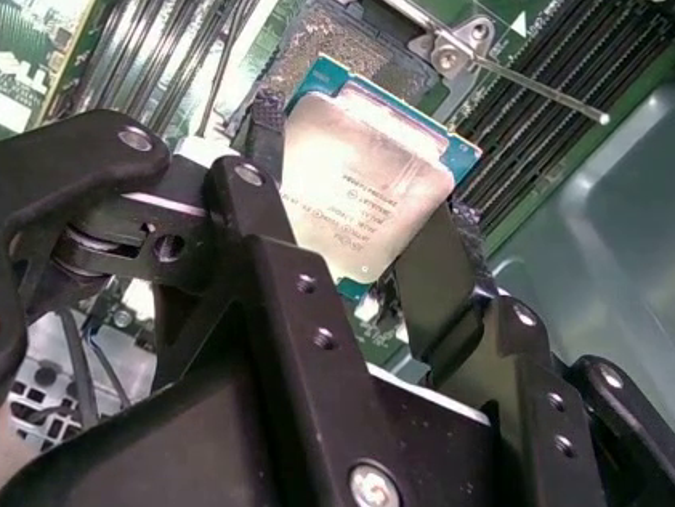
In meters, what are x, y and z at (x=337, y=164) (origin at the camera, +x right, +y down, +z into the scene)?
(0.000, -0.020, 0.145)

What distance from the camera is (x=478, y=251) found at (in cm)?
14.3

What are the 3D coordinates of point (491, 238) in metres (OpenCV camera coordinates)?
(0.060, -0.006, 0.253)

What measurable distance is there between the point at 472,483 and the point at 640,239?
14.6 cm

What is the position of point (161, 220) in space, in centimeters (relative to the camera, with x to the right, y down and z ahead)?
(-2.8, -0.5, 10.0)

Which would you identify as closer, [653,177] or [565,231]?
[653,177]

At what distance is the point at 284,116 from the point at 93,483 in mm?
95

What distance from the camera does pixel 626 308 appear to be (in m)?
0.19

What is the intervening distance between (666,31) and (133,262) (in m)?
0.18

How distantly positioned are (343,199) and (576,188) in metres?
0.12

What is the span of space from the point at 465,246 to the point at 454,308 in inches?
0.59

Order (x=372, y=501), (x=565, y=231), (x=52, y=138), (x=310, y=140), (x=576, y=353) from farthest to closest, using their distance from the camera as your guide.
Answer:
(x=565, y=231) > (x=576, y=353) > (x=310, y=140) > (x=52, y=138) > (x=372, y=501)

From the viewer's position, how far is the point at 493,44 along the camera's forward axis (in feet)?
0.69

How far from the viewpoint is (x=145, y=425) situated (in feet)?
0.21

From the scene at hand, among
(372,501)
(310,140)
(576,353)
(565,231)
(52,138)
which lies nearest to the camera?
(372,501)

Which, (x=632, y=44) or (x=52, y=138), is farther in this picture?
(x=632, y=44)

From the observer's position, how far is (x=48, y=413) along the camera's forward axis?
30.5 centimetres

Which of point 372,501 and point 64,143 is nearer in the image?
point 372,501

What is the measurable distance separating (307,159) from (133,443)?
0.09m

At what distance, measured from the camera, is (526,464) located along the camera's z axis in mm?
81

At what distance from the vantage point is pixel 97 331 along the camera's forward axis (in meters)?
0.27

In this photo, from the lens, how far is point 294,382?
0.230 feet

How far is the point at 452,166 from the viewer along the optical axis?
0.15 m
